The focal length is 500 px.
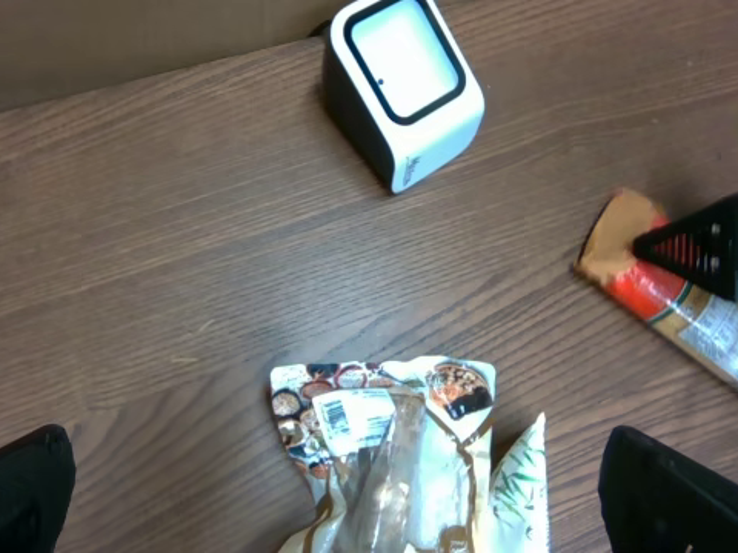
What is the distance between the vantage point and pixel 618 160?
45.7 centimetres

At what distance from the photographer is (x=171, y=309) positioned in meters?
0.355

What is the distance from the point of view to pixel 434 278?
1.298 feet

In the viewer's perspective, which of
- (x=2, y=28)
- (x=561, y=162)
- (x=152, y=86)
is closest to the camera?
(x=2, y=28)

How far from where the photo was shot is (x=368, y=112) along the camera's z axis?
0.349m

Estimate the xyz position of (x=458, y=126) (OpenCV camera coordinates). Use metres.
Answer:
(0.065, -0.110, 0.372)

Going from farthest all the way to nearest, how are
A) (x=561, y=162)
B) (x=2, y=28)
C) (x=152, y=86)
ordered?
1. (x=561, y=162)
2. (x=152, y=86)
3. (x=2, y=28)

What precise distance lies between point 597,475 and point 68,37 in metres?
0.502

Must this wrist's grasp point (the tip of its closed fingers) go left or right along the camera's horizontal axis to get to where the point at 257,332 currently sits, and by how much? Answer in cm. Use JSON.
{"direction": "left", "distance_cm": 7.4}

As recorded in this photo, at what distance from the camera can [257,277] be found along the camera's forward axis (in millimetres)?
372

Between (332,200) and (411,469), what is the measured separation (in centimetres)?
20.8

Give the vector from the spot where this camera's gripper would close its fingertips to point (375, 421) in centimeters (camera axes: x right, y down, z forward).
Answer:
(1.2, 5.7, 22.0)

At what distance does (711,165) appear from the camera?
472 mm

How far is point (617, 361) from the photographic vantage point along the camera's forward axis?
402 millimetres

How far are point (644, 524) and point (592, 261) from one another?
35.0 centimetres

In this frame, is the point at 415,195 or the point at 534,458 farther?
the point at 415,195

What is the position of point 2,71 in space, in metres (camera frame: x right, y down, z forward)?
(-0.275, -0.154, 0.350)

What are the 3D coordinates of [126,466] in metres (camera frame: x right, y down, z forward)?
(-0.162, 0.127, 0.321)

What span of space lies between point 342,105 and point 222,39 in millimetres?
121

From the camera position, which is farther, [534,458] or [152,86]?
[152,86]

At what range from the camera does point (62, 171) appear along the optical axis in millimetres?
369

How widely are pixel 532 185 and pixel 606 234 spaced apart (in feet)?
0.232

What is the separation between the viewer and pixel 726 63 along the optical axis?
0.510 m

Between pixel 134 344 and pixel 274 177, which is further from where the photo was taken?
pixel 274 177

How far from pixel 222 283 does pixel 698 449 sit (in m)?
0.380

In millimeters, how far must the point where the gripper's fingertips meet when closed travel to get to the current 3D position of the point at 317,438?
227

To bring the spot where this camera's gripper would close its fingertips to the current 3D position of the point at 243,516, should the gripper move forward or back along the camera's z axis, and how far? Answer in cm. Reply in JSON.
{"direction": "forward", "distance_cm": 23.0}
